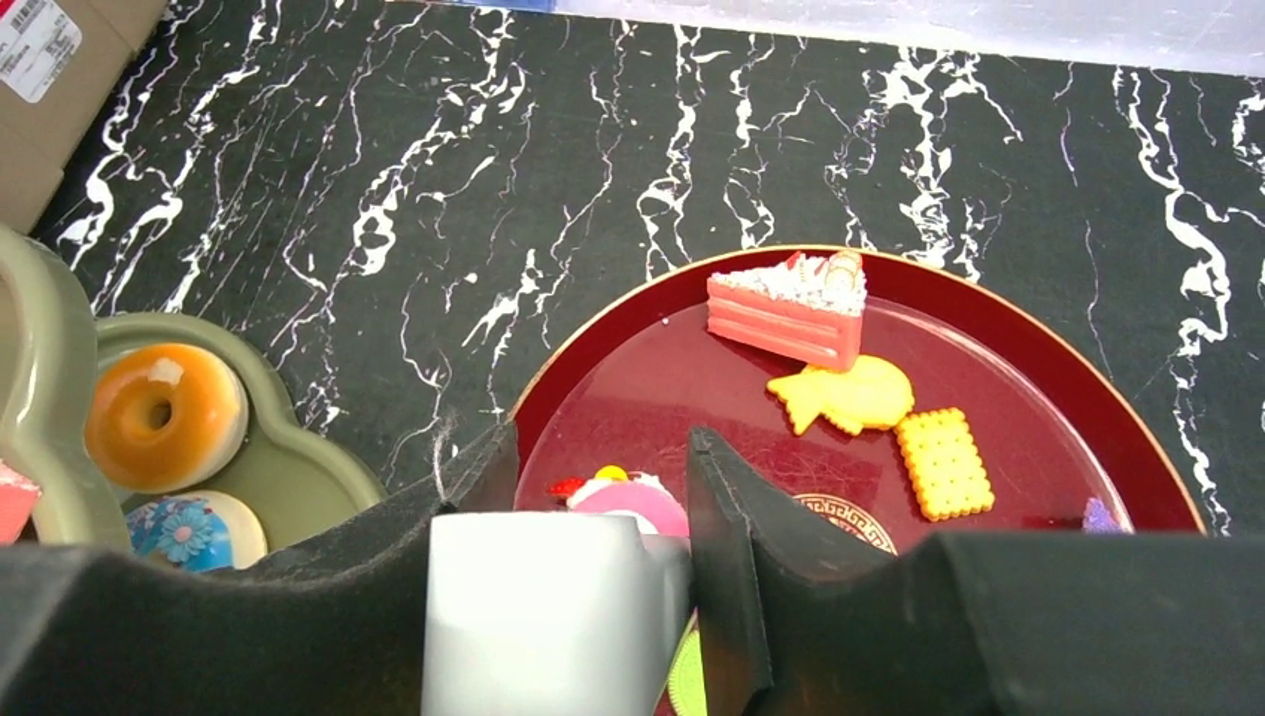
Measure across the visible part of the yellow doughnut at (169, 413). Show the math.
Actual span: about 6.7 cm
Opposite edges: (153, 493), (182, 345)
Apparent span = sqrt((182 - 153)^2 + (493 - 345)^2) = 151 px
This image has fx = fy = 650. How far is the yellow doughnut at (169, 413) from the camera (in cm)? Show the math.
Depth = focal length * actual span / apparent span = 650 * 6.7 / 151 = 28.8 cm
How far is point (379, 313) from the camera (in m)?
0.338
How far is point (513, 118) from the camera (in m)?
0.383
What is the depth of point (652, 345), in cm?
32.1
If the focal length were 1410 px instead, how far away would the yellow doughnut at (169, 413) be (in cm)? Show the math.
Depth = focal length * actual span / apparent span = 1410 * 6.7 / 151 = 62.6 cm
